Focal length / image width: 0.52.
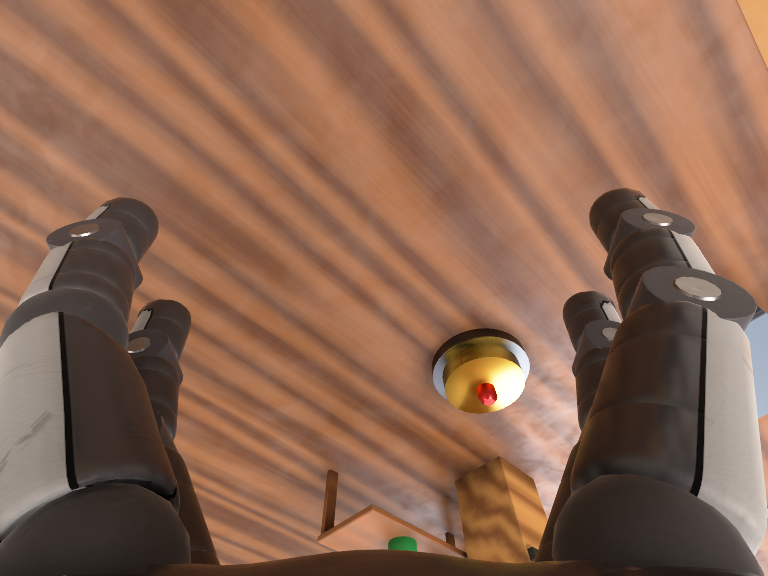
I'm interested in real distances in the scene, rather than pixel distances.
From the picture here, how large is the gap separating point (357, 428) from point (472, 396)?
6.70 inches

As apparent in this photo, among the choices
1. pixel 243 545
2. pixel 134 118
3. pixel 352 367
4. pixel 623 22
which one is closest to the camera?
pixel 623 22

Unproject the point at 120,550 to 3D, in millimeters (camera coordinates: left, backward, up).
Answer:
(25, -40, -25)

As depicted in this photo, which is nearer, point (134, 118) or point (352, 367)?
point (134, 118)

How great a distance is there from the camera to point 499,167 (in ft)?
1.16

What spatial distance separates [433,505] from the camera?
64.2cm

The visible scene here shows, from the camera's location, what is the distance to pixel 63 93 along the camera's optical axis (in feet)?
1.04

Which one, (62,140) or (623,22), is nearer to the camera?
(623,22)

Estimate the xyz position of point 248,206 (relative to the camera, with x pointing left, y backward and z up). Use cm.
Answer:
(12.2, -37.0, 7.4)

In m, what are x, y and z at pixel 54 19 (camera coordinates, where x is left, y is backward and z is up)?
(0.235, -0.292, 0.191)

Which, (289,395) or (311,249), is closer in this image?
(311,249)

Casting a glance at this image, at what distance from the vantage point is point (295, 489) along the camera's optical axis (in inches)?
24.11

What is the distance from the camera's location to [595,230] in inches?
4.77

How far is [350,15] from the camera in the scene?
0.962 ft

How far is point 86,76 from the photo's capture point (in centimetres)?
31.2

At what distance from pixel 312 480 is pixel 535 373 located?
356 millimetres

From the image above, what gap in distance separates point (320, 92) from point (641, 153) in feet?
0.90

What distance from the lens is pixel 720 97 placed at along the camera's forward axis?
327 millimetres

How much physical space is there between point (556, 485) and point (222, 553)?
22.61 inches

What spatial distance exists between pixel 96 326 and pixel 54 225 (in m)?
0.40

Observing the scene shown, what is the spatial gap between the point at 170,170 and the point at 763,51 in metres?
1.33

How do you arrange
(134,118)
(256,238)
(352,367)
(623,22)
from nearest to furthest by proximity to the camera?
1. (623,22)
2. (134,118)
3. (256,238)
4. (352,367)

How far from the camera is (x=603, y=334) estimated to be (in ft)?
0.40
